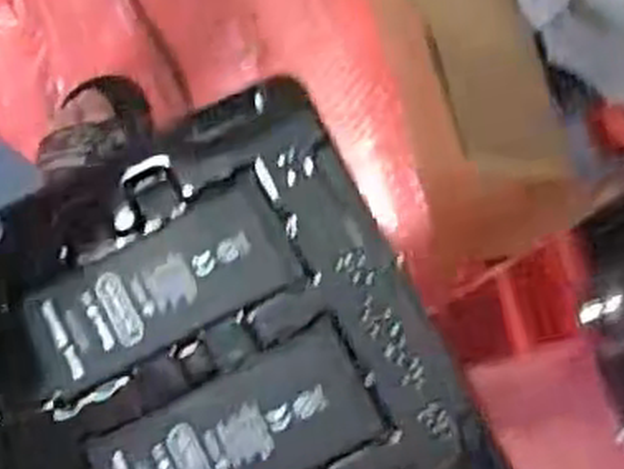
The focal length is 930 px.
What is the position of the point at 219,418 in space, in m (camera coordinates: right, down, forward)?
(-0.033, 0.066, 0.334)

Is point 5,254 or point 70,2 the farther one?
point 70,2

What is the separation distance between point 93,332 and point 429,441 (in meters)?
0.127

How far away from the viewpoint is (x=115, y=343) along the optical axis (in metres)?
0.337

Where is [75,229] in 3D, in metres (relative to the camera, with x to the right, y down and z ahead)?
(-0.089, -0.002, 0.345)

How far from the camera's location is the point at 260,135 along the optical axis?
0.351 meters

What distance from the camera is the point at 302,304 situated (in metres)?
0.342

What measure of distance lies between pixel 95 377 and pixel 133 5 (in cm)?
72.4

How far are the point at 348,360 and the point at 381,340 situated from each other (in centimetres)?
1.4

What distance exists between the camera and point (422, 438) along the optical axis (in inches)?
13.09

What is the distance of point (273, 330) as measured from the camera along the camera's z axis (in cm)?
34.1

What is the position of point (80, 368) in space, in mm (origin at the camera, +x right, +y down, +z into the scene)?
(-85, 49, 336)

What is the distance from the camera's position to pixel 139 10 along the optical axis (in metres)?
0.990

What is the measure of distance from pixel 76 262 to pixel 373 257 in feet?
0.359

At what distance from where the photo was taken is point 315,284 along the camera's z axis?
0.343 meters

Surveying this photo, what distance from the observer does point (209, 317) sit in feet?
1.120

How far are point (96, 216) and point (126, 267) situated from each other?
0.023 m

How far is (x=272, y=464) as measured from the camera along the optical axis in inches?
13.02

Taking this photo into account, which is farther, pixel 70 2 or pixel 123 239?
pixel 70 2

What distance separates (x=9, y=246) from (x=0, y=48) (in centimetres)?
70.8
